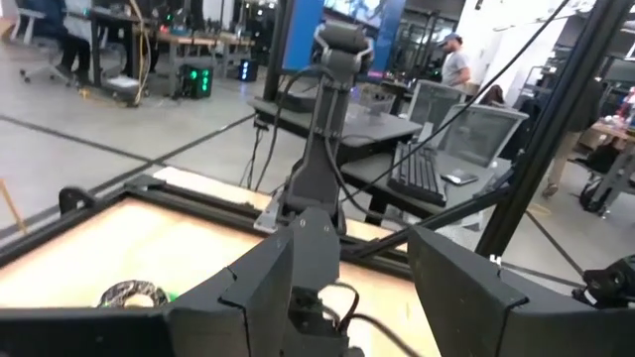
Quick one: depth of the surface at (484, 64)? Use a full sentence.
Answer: The picture puts the surface at (484, 64) at a depth of 4.87 meters.
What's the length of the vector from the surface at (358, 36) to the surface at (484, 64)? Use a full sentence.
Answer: Taking depth into account, the surface at (358, 36) and the surface at (484, 64) are 5.30 meters apart.
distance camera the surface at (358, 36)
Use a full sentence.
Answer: The distance between the camera and the surface at (358, 36) comes out to 0.45 meters.
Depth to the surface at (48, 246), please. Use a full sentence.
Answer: By my estimate, the surface at (48, 246) is 0.50 meters from the camera.
